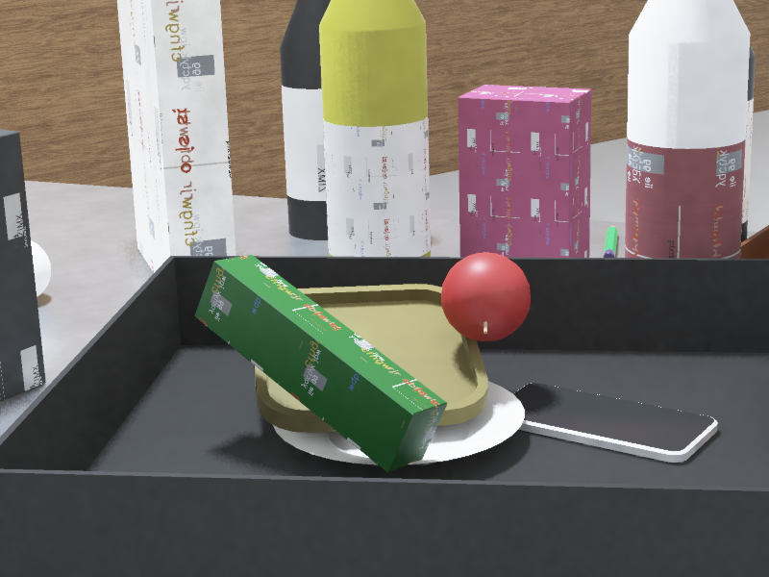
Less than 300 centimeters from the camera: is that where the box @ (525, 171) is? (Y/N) Y
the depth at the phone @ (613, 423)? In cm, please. about 94.7 centimeters
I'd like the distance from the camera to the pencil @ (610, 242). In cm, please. about 136.3 centimeters
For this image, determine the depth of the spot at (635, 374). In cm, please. about 105.3 centimeters
